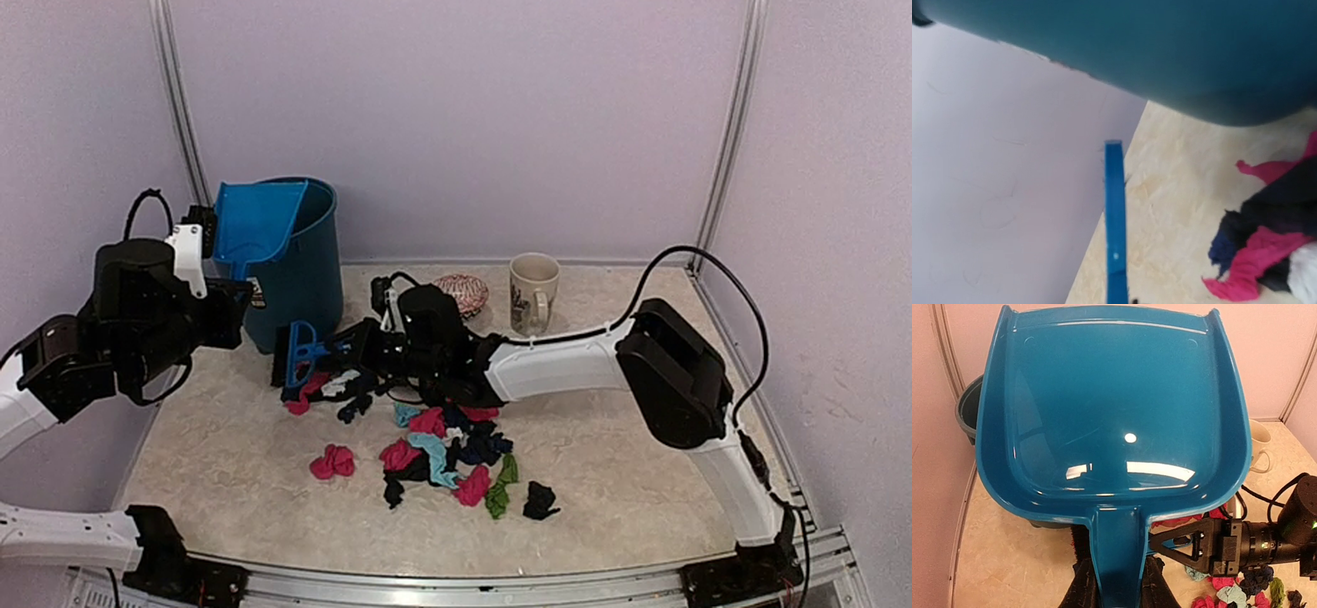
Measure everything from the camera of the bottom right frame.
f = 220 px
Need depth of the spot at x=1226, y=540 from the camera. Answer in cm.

20.2 centimeters

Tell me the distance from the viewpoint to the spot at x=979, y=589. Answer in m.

0.317 meters

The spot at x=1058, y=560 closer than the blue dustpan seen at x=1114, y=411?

no

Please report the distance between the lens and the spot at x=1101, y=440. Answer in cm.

10.1 centimeters

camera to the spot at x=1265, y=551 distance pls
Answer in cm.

20.0 centimeters

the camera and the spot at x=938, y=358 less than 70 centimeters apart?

yes

